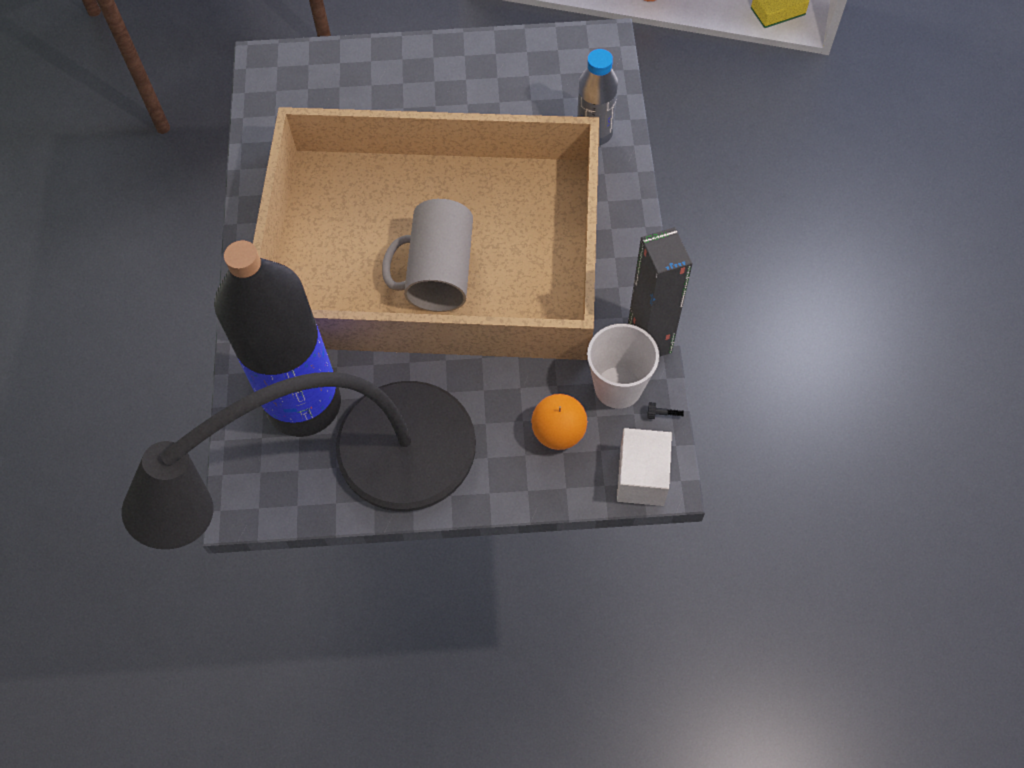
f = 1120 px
the mug at pixel [435, 256] depth (feet) ... 4.2
pixel [579, 161] depth (feet) ... 4.7
the bottle at pixel [275, 337] depth (feet) ... 3.5
the cup at pixel [621, 363] depth (feet) ... 4.3
pixel [122, 349] depth (feet) ... 6.8
